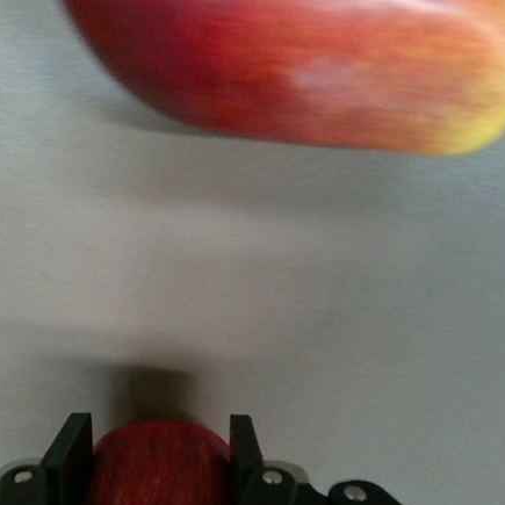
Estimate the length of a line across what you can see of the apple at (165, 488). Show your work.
True span: about 4.1 cm
Edge pixels: (88, 488), (230, 488)
Apparent span = 230 - 88 = 142 px
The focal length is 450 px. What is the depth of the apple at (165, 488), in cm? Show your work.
Depth = focal length * true span / apparent span = 450 * 4.1 / 142 = 13.0 cm
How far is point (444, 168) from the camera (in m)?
0.150
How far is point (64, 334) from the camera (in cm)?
17.1
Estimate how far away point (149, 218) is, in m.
0.156
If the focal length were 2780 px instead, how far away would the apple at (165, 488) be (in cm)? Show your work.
Depth = focal length * true span / apparent span = 2780 * 4.1 / 142 = 80.3 cm
